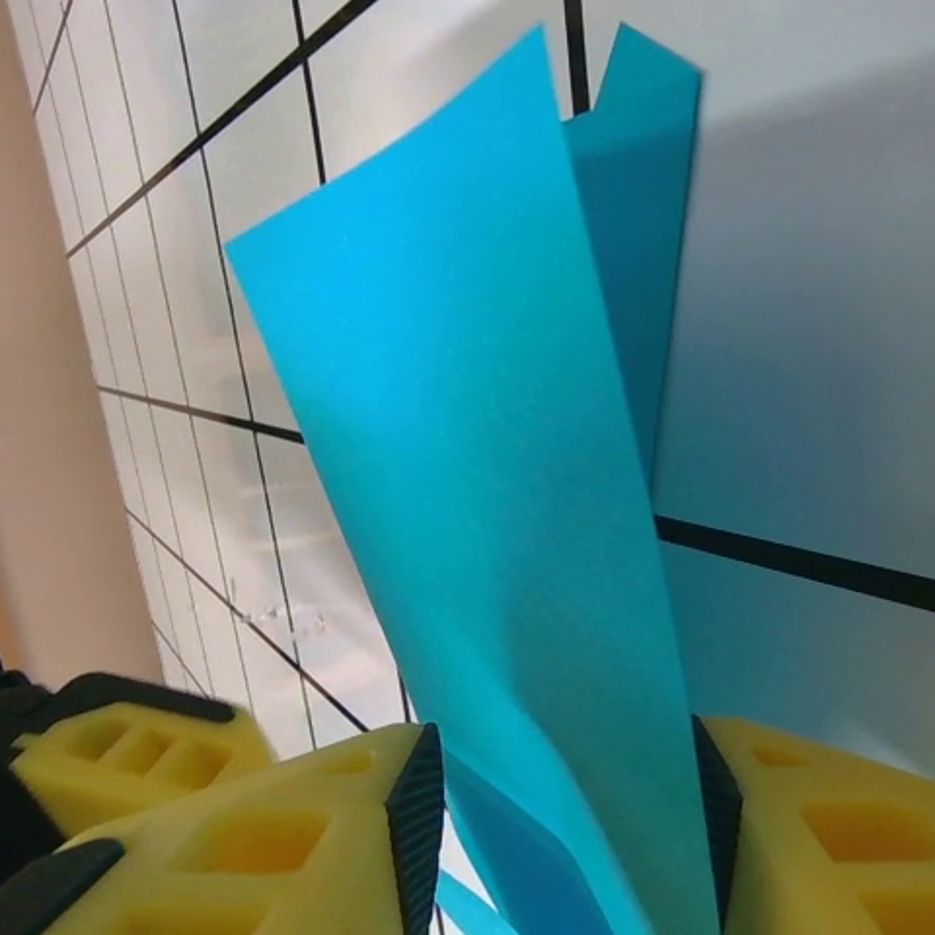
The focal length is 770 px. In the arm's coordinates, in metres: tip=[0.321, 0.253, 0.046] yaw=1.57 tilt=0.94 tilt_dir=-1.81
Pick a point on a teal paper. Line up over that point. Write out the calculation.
Teal paper: pixel (630, 147)
Going straight down, the gripper lands at: (749, 668)
Gap right in the image ≈ -0.022 m
Gap up in the image ≈ 0.073 m
Image right, in the arm's axes = (cos(yaw), sin(yaw)) = (cos(1.57), sin(1.57)) = (0.001, 1.000)
Image up, in the arm's axes = (-sin(yaw), cos(yaw)) = (-1.000, 0.001)
Move = gap right × image right + gap up × image up = -0.022 × (0.001, 1.000) + 0.073 × (-1.000, 0.001) = (-0.073, -0.022) m
Target = tip + move = (0.321, 0.253) + (-0.073, -0.022) = (0.248, 0.231) m
Length of the move = √((-0.073)² + (-0.022)²) = 0.076 m
Lined up to begin with (within 0.02 m)? 0.076 ≥ 0.02, so no
